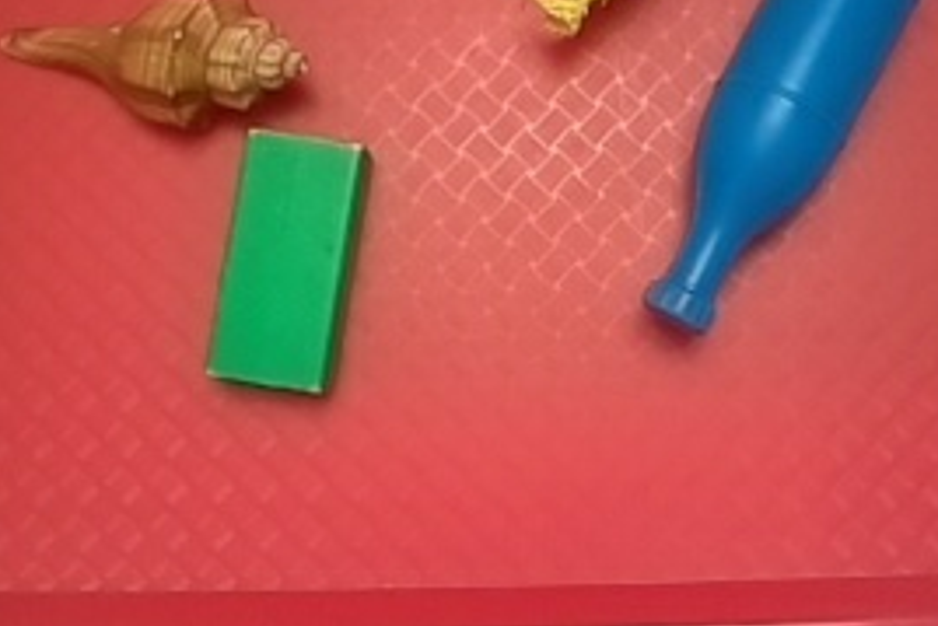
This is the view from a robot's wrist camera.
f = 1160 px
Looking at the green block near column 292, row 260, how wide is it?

Edge to edge, the green block near column 292, row 260 spans 3.2 centimetres.

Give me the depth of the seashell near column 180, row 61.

The estimated depth of the seashell near column 180, row 61 from the camera is 27.1 centimetres.

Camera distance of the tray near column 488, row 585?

The tray near column 488, row 585 lies at roughly 28.5 centimetres from the camera.

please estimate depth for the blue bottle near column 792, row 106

Looking through the camera, the blue bottle near column 792, row 106 is about 27.1 centimetres away.

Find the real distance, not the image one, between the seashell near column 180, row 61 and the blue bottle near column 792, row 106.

Measured point to point, the seashell near column 180, row 61 and the blue bottle near column 792, row 106 are 14.5 centimetres apart.

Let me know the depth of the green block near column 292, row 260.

The estimated depth of the green block near column 292, row 260 from the camera is 28.1 centimetres.

